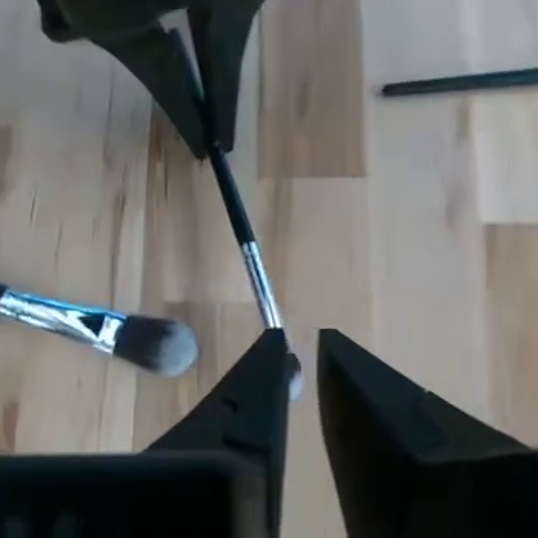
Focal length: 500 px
From the silver ferrule at (56, 315), is the gripper toward the right or left edge of the image? right
Would a person carrying the brush at (148, 340) over to the silver ferrule at (56, 315) have to move it toward the right or the left side of the photo? left
If the gripper moves 3.8 centimeters straight forward, do its fingertips undershoot the position level with the silver ferrule at (56, 315)? Yes or no? yes
